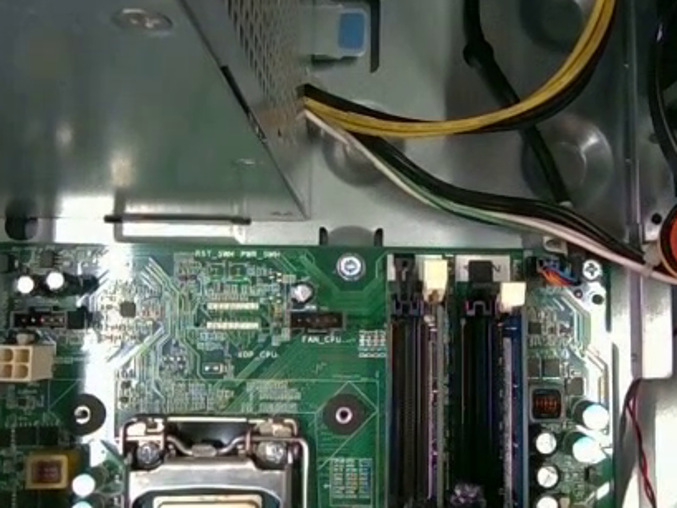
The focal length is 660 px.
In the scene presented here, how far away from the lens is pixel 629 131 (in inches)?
8.12

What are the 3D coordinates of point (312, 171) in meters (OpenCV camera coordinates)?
(-0.008, -0.026, 0.210)

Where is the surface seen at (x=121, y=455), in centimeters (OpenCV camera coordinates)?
(-6.2, 5.8, 19.1)

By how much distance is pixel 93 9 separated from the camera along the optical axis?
6.9cm

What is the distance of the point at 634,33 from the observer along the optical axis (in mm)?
208

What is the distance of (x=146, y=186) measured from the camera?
16.2 centimetres

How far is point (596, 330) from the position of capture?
192 mm

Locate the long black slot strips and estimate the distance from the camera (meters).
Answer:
[404,383], 0.189 meters

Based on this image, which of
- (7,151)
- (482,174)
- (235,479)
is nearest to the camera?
(7,151)

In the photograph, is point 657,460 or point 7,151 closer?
point 7,151

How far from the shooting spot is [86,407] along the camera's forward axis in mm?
195

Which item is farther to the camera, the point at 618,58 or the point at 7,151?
the point at 618,58

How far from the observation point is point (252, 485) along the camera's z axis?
18.6cm

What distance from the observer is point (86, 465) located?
191 mm

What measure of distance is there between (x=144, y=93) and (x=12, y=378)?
124 millimetres

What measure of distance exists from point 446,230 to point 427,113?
0.128 ft

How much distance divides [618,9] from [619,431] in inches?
5.40
